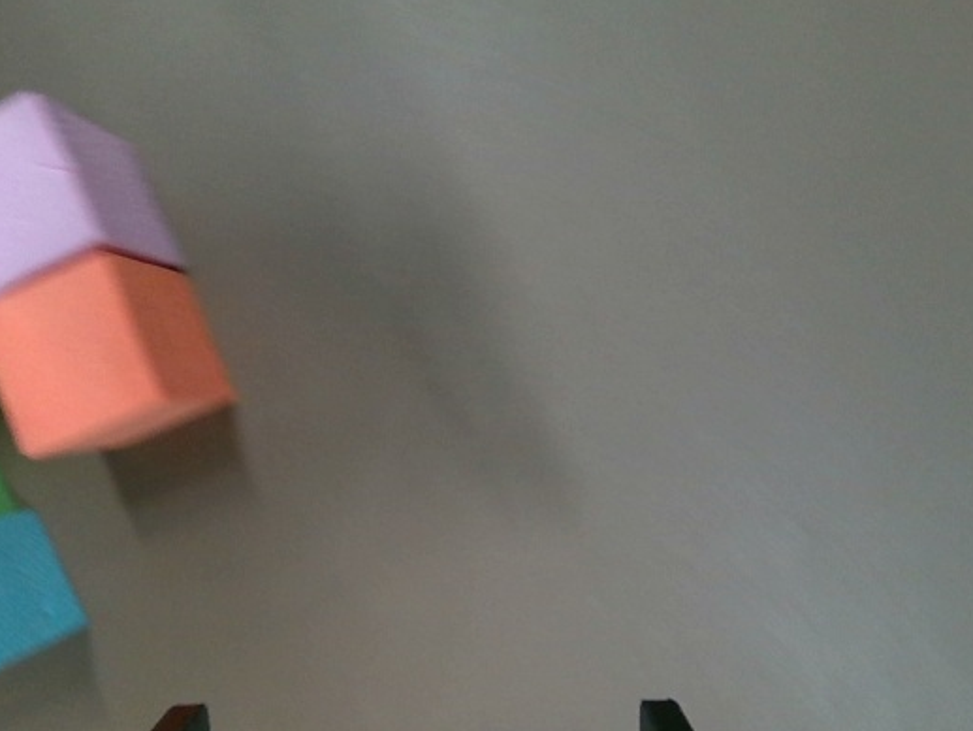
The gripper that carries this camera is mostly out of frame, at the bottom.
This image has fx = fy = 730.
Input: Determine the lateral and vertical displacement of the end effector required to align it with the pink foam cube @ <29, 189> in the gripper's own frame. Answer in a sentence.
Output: Move the gripper 15.2 cm to the left and 14.2 cm up.
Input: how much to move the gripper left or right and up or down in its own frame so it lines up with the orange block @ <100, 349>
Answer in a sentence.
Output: Aligning the claw with the orange block @ <100, 349> in the gripper's frame takes 12.6 cm to the left and 8.3 cm up.
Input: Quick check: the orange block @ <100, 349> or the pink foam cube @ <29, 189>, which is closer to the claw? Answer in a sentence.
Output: It would be the orange block.
